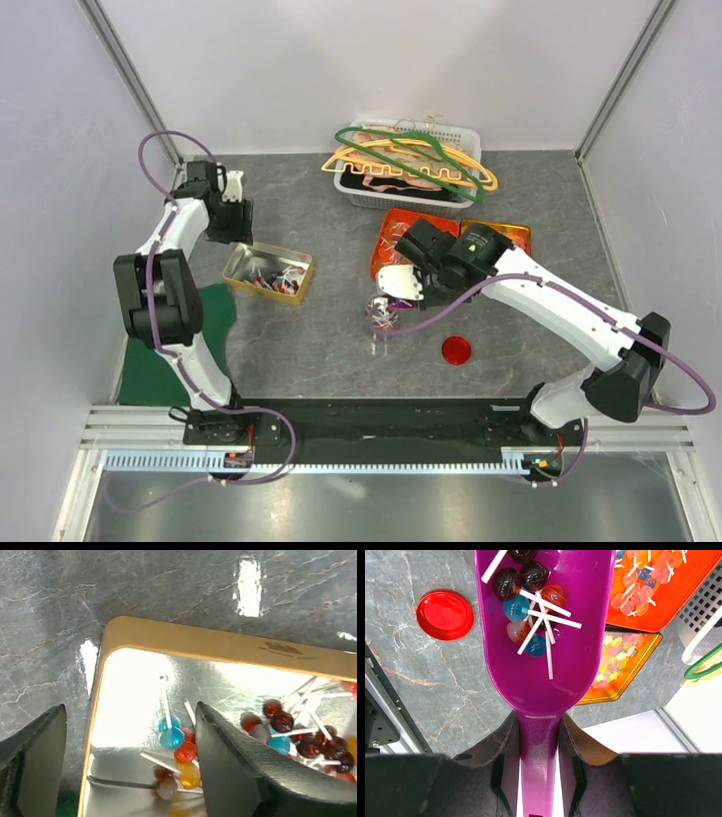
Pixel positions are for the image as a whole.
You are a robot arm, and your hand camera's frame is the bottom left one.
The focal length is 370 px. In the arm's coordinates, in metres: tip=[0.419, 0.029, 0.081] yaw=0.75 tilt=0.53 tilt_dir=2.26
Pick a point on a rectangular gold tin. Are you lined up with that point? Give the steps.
Rectangular gold tin: at (222, 636)
Spot straight below the gripper: (127, 660)
Error right in the picture ~ 0.051 m
Error up in the picture ~ 0.017 m
Picture right, in the arm's axes = (cos(yaw), sin(yaw)) = (cos(0.75), sin(0.75)) = (0.732, 0.682)
Picture up, in the arm's axes = (-sin(yaw), cos(yaw)) = (-0.682, 0.732)
Move = error right * picture right + error up * picture up = 0.051 * (0.732, 0.682) + 0.017 * (-0.682, 0.732) = (0.026, 0.047) m
Goal = tip + move = (0.419, 0.029) + (0.026, 0.047) = (0.445, 0.076) m
Length of the move = sqrt(0.026**2 + 0.047**2) = 0.054 m
Lined up (within 0.02 m)? 0.054 >= 0.02, so no
